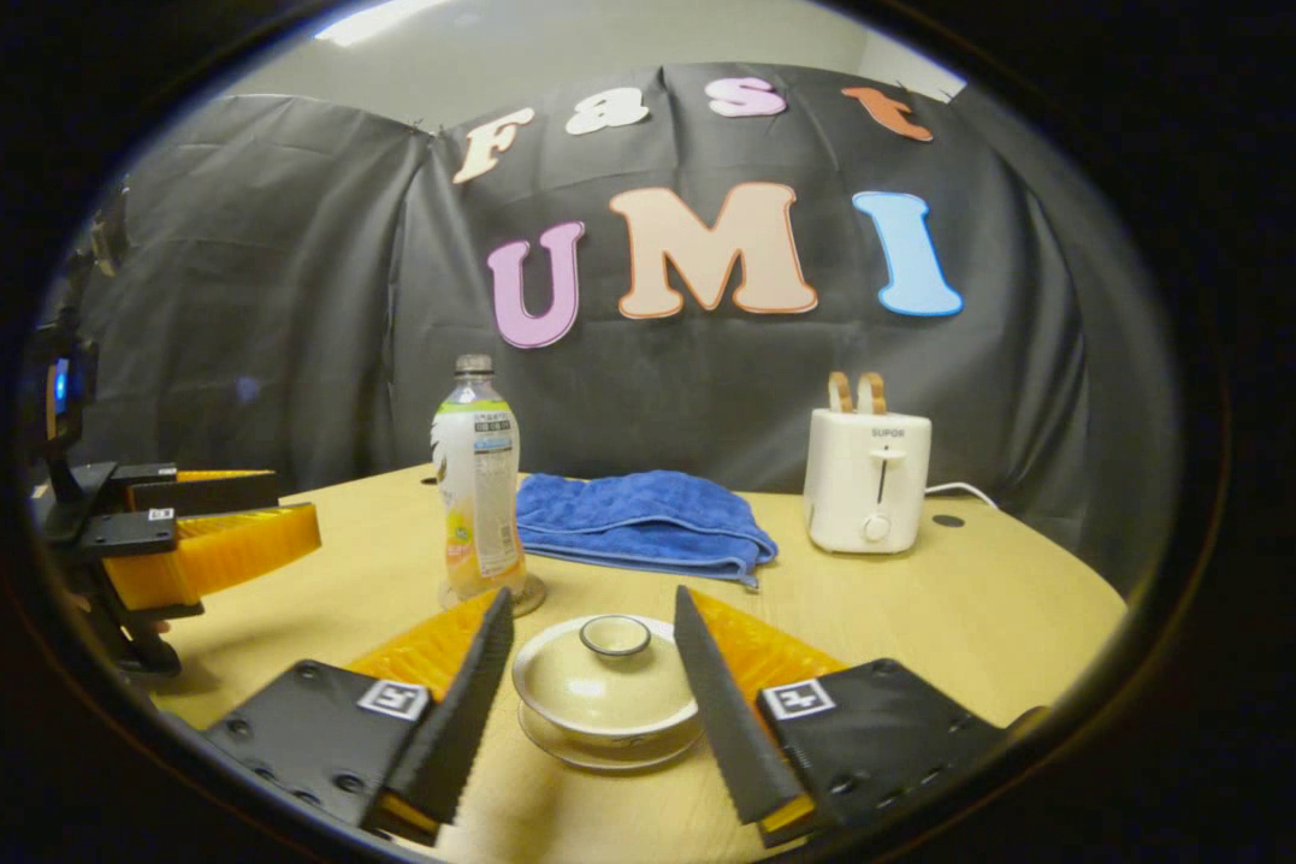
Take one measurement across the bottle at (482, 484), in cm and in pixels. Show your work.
Real span ≈ 5.5 cm
Opposite edges: (438, 487), (518, 482)
Span in the image = √((518 - 438)² + (487 - 482)²) = 80 px
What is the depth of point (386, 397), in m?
1.005
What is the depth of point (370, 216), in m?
0.871
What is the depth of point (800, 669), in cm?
7.4
